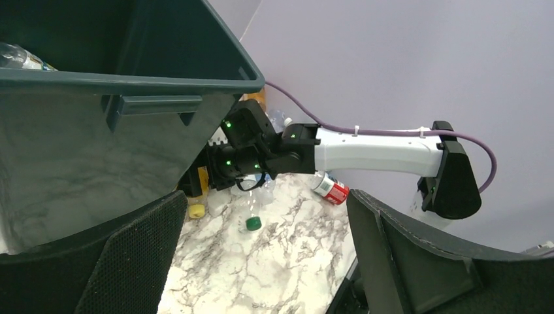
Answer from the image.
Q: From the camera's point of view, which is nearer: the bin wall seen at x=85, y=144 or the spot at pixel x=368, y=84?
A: The bin wall seen at x=85, y=144.
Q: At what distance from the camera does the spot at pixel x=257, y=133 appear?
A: 44.6 cm.
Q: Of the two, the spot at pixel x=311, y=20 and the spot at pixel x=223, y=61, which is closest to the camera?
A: The spot at pixel x=223, y=61.
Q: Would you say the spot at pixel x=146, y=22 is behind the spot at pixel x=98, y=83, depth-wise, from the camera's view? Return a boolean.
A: True
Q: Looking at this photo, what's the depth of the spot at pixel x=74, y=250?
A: 7.2 cm.
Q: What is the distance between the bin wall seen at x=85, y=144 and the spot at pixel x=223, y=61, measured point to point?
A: 19.5 cm.
